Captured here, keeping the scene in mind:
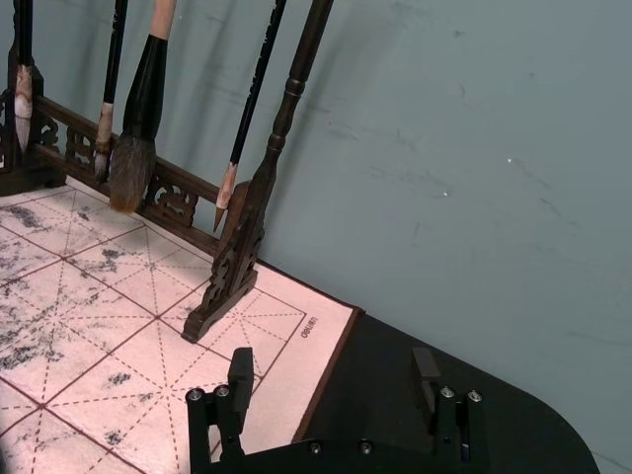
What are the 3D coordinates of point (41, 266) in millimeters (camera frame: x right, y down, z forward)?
(-221, 24, 314)

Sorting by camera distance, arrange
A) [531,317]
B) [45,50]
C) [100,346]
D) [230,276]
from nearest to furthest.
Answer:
[100,346], [230,276], [531,317], [45,50]

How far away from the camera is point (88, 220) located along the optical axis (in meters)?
0.388

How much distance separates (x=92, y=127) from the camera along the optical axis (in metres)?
0.332

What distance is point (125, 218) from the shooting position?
16.27 inches

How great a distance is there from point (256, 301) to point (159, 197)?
0.129 meters

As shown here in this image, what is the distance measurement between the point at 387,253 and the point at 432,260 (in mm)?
45

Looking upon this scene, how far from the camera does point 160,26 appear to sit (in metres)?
0.259

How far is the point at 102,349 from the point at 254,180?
161mm

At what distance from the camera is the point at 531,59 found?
0.318 metres

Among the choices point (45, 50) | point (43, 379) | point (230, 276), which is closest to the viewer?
point (43, 379)

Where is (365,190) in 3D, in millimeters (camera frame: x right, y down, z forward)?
(52, -47, 391)

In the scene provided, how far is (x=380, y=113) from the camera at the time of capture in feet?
1.196

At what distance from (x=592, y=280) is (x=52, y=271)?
0.472 meters

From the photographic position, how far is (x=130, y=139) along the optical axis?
0.289 metres

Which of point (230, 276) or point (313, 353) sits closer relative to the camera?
point (230, 276)

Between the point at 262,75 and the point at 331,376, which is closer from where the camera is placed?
the point at 262,75

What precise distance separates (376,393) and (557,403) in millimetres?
226

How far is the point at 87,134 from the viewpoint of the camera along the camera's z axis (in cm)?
33.5

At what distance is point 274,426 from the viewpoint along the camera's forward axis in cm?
26.6

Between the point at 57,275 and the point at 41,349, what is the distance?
7.6 cm

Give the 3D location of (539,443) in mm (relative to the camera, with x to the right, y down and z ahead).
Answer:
(192, 176, 327)

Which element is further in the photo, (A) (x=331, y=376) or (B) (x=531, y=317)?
(B) (x=531, y=317)
